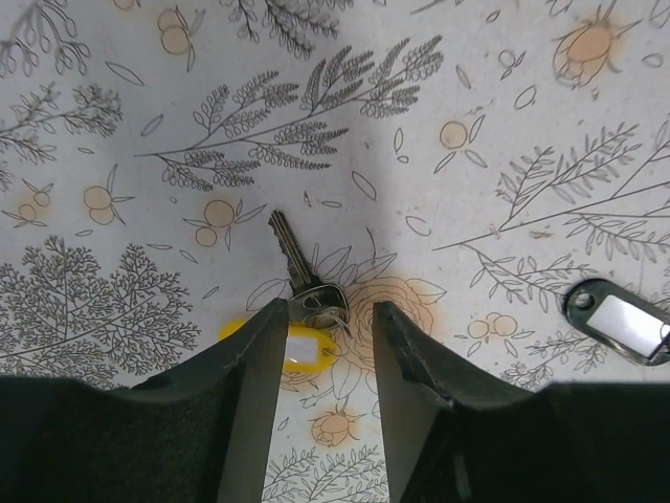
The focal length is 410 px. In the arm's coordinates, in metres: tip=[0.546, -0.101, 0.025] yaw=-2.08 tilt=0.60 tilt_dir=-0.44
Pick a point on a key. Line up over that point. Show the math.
Key: at (317, 304)
Spot straight below the gripper: (328, 297)
Offset right in the image: about -0.004 m
Offset up in the image: about -0.003 m
Image right, in the arm's axes = (cos(yaw), sin(yaw)) = (cos(-2.08), sin(-2.08)) = (-0.487, -0.873)
Image up, in the arm's axes = (-sin(yaw), cos(yaw)) = (0.873, -0.487)
Move = offset right * image right + offset up * image up = -0.004 * (-0.487, -0.873) + (-0.003) * (0.873, -0.487) = (-0.001, 0.005) m
New position = tip + move = (0.546, -0.101) + (-0.001, 0.005) = (0.545, -0.096) m
Distance to move = sqrt((-0.001)^2 + 0.005^2) = 0.005 m
Lined up already (within 0.02 m)? 0.005 < 0.02, so yes
